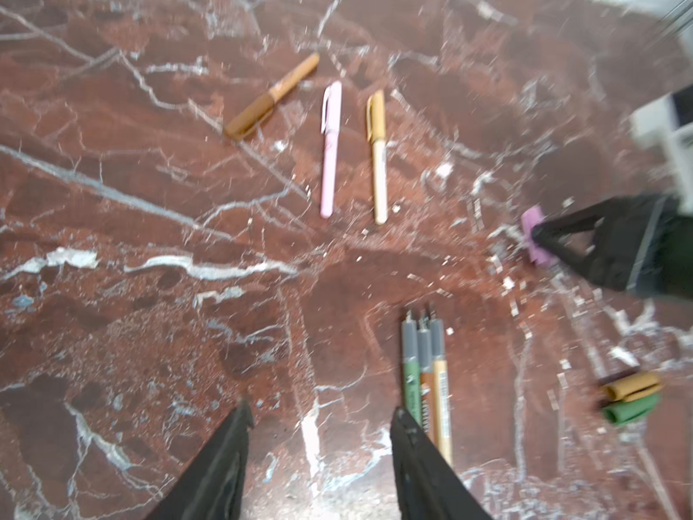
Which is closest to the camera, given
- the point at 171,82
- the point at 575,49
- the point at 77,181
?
the point at 77,181

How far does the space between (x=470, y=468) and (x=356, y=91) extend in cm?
34.1

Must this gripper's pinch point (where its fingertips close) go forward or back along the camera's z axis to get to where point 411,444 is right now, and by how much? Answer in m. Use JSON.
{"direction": "back", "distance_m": 0.017}

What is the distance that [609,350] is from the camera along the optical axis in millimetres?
310

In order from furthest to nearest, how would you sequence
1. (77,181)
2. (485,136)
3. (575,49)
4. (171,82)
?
(575,49)
(485,136)
(171,82)
(77,181)

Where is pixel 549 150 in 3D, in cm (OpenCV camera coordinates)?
(24.5, -12.5, 38.2)

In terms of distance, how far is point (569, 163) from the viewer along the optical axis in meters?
0.386

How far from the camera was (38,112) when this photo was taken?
21.2 cm

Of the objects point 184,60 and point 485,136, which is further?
point 485,136

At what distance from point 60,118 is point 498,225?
0.409 m

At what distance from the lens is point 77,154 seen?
0.212 meters

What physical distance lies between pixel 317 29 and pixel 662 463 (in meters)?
0.521

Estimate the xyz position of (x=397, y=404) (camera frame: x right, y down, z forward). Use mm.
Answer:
(38, 104, 231)

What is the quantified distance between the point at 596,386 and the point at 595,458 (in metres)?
0.057

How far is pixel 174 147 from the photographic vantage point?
0.780ft

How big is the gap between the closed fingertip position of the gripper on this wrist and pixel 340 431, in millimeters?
135

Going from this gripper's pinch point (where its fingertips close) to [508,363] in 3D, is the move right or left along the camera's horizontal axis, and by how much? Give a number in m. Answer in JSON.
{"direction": "right", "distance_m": 0.150}

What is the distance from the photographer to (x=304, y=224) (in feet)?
0.828

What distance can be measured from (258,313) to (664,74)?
0.733m

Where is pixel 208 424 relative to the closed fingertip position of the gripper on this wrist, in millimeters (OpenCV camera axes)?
(-83, 52, 93)

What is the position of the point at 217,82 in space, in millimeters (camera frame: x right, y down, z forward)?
(-126, -160, 271)

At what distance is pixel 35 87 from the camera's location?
0.712 ft

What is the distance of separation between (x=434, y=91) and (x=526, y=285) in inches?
8.92

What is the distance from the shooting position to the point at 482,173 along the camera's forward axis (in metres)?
0.335

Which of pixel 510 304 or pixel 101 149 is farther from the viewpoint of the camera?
pixel 510 304

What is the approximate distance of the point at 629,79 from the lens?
49.3 centimetres
